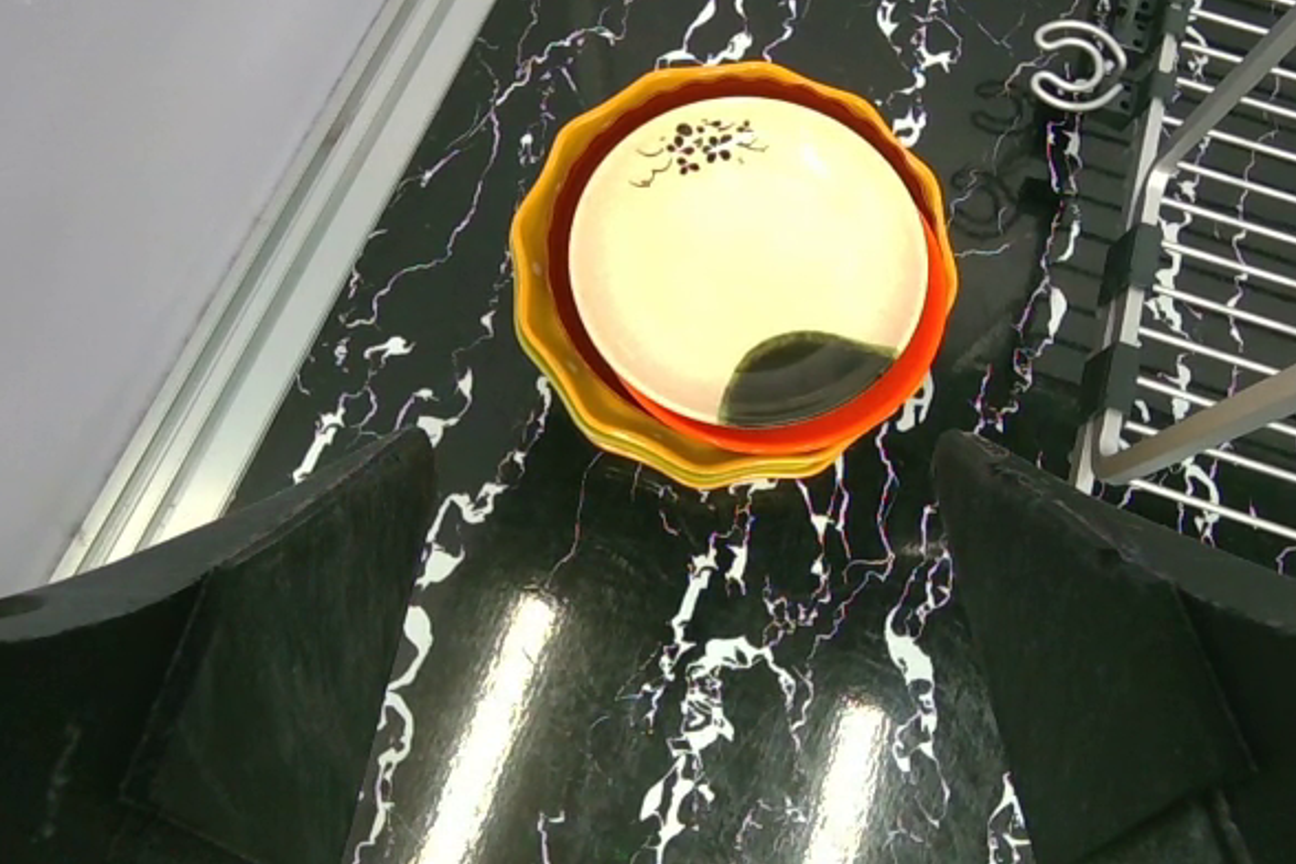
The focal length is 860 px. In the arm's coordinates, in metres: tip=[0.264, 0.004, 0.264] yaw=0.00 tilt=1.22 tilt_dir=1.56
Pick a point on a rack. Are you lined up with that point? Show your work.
Rack: pixel (1244, 62)
Where the gripper would land if lowered straight down: (679, 583)
Gap right in the picture ≈ 0.203 m
Gap up in the picture ≈ 0.174 m
Picture right, in the arm's axes = (cos(yaw), sin(yaw)) = (cos(0.00), sin(0.00)) = (1.000, 0.000)
Picture up, in the arm's axes = (-sin(yaw), cos(yaw)) = (0.000, 1.000)
Move = gap right × picture right + gap up × picture up = 0.203 × (1.000, 0.000) + 0.174 × (0.000, 1.000) = (0.203, 0.174) m
Goal = tip + move = (0.264, 0.004) + (0.203, 0.174) = (0.467, 0.178) m
Length of the move = √(0.203² + 0.174²) = 0.267 m
Lined up (within 0.02 m)? 0.267 ≥ 0.02, so no
